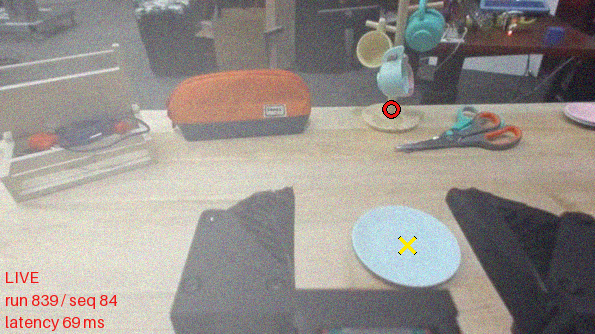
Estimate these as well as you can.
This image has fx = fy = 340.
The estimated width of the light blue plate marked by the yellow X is 11.4 centimeters.
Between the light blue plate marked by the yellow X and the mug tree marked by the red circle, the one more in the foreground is the light blue plate.
